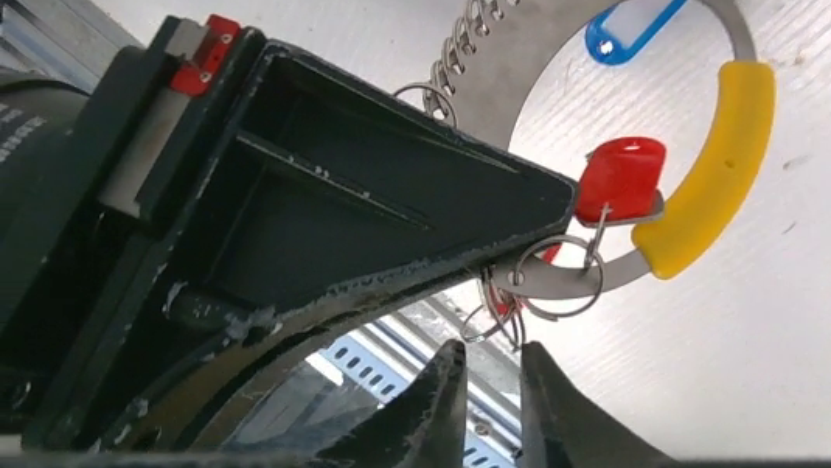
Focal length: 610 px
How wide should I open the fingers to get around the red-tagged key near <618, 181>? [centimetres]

Something like 1.9 centimetres.

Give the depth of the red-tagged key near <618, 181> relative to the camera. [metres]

Estimated at 0.148 metres.

